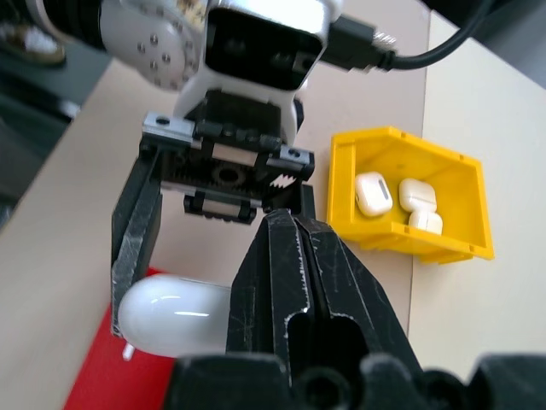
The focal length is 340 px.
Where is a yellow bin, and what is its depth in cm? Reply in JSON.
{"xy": [389, 151], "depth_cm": 36.5}
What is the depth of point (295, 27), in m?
0.114
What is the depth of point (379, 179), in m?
0.388
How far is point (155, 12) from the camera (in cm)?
20.1
